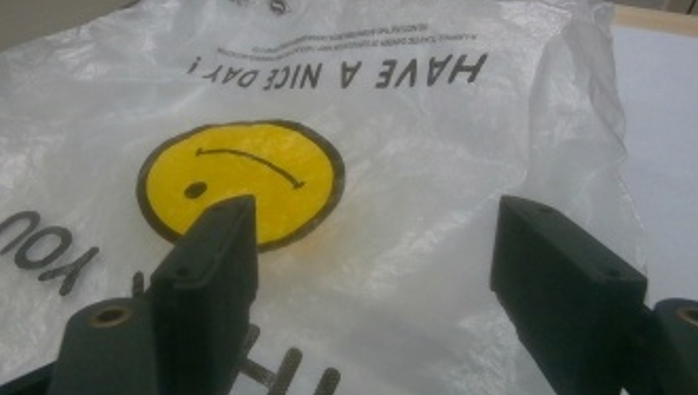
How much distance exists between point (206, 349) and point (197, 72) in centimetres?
31.2

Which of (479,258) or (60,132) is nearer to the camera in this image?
(479,258)

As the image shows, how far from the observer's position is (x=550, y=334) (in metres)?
0.080

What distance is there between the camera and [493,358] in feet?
0.612

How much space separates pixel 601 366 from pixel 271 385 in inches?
5.50

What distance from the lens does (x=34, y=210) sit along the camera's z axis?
257 mm

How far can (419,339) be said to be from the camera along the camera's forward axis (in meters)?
0.193

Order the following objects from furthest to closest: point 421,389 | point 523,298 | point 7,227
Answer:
point 7,227, point 421,389, point 523,298

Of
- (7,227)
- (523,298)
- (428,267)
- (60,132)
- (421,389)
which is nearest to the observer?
(523,298)

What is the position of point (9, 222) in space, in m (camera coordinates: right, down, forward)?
(-0.191, 0.014, 0.251)

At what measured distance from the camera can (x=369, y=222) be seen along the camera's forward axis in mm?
237

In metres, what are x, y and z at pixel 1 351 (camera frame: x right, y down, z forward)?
(-0.154, 0.068, 0.198)

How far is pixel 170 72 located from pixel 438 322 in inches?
10.83

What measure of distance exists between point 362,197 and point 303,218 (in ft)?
0.145

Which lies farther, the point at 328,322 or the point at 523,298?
the point at 328,322

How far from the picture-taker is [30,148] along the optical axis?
0.968ft

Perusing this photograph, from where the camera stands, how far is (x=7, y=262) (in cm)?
23.2

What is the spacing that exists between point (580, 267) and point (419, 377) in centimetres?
12.5

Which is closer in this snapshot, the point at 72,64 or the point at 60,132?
the point at 60,132

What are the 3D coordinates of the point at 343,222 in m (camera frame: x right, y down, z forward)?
(-0.003, 0.013, 0.238)

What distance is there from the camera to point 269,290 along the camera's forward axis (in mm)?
213

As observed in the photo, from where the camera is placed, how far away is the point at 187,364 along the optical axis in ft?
0.229

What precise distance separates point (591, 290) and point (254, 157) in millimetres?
191
